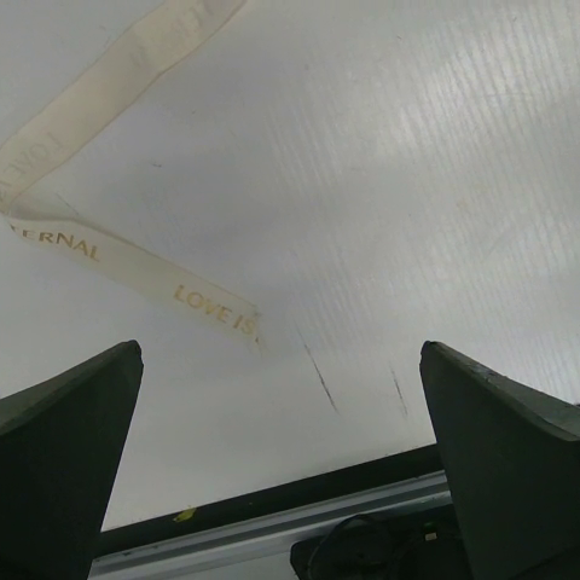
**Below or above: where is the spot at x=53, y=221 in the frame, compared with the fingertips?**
In the frame, the spot at x=53, y=221 is above the fingertips.

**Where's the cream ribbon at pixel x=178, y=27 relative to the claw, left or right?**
Left, as far as I can tell.

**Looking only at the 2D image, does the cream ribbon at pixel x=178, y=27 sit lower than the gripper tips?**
No.

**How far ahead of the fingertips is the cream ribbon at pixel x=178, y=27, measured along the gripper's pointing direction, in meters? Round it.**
That'd be 0.16 meters.

